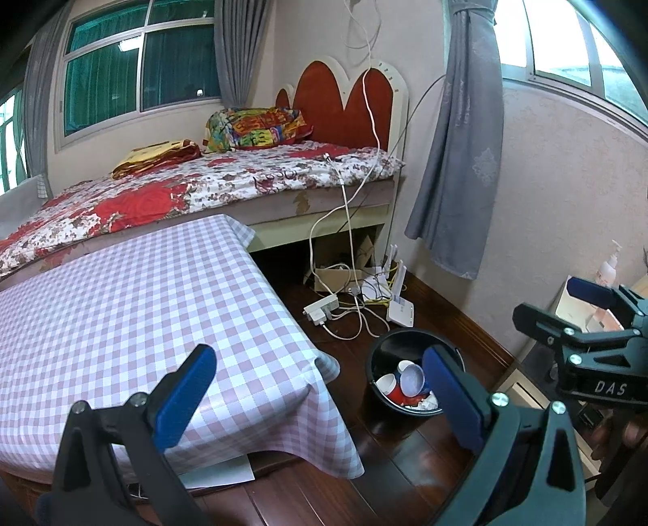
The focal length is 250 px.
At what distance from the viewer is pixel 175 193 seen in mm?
582

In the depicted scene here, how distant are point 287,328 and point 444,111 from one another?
2.378 ft

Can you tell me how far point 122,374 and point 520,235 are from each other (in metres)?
0.979

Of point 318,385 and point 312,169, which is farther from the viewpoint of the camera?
point 312,169

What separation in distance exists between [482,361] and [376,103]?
112.8cm

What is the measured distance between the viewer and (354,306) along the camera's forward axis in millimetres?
983

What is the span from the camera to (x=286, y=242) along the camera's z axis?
849mm

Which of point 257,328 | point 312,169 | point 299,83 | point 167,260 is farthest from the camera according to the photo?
point 299,83

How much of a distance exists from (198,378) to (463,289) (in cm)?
96.4

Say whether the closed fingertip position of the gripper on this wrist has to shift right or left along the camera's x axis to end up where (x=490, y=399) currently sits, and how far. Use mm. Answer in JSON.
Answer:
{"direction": "right", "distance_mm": 62}

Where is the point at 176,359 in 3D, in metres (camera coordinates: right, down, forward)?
(-0.168, 0.100, 0.252)

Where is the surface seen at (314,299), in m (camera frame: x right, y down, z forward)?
(-0.009, 0.095, 1.014)

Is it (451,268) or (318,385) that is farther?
(451,268)

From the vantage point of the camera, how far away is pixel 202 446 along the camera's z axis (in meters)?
0.208

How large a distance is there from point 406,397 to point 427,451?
20.2cm

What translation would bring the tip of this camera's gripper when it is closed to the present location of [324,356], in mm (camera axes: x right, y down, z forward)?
(10, 66, 169)

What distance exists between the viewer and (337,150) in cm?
102.3

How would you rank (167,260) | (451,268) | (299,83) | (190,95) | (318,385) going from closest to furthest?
(318,385) → (167,260) → (451,268) → (299,83) → (190,95)

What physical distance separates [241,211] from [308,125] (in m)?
1.008

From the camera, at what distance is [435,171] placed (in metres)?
0.649

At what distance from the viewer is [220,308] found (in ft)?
1.071

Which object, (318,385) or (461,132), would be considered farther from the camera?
(461,132)

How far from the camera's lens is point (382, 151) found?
917 mm

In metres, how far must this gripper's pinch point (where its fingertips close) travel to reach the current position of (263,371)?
0.147

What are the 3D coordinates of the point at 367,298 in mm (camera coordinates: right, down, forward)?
(208, 91, 993)

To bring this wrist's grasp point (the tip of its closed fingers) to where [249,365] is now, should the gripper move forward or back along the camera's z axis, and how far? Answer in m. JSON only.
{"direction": "forward", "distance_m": 0.123}

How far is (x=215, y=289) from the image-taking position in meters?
0.362
